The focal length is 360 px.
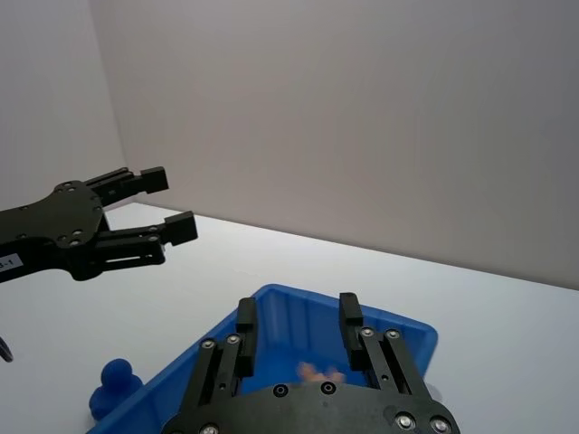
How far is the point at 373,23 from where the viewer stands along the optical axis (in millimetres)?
483

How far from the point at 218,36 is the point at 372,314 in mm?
539

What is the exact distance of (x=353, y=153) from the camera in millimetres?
561

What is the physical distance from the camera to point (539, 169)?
1.412 ft

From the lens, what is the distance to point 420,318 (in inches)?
16.54

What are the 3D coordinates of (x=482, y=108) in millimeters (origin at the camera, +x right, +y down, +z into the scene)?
(245, -137, 445)

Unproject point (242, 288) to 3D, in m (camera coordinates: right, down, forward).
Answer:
(-0.065, 0.103, 0.513)

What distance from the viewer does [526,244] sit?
1.534ft

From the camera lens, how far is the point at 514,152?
440 millimetres

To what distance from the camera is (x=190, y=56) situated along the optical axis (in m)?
0.667

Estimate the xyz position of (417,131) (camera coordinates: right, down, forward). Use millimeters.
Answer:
(181, -121, 498)

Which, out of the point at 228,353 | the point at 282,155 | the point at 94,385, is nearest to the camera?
the point at 228,353

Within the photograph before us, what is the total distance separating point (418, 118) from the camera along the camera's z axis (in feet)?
1.614

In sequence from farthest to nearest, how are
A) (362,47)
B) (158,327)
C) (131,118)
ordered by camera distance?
(131,118) → (362,47) → (158,327)

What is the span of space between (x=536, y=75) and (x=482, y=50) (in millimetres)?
67

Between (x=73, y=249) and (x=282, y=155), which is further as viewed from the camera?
(x=282, y=155)

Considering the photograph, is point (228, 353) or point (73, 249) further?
point (73, 249)

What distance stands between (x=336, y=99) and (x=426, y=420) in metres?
0.511

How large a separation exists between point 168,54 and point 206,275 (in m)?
0.446

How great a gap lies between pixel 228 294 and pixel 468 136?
0.388 m

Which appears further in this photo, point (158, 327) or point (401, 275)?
point (401, 275)

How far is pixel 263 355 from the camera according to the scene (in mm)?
377

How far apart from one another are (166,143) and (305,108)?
0.371 m
